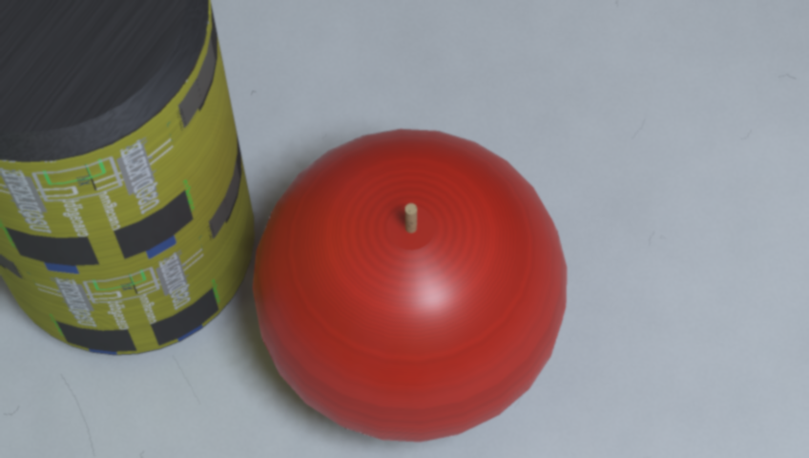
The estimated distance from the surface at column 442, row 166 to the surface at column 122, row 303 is 82 mm.
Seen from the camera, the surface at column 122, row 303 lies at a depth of 398 mm.
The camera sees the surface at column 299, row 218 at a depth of 384 mm.
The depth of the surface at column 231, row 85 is 465 mm.
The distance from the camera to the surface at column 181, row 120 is 342 mm.
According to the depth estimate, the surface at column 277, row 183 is 454 mm from the camera.
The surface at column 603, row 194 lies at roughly 453 mm from the camera.
